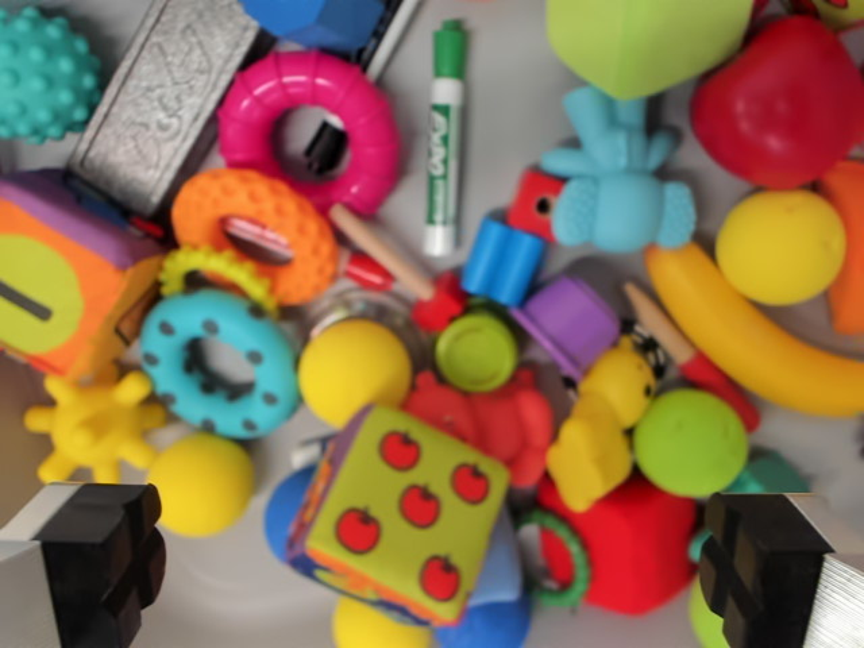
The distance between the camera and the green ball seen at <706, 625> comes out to 382 millimeters.
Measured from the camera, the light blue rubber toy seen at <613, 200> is 348 millimeters away.
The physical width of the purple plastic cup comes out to 47 millimeters.
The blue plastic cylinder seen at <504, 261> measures 37 millimeters across.
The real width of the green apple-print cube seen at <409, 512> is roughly 79 millimeters.
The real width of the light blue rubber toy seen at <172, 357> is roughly 94 millimeters.
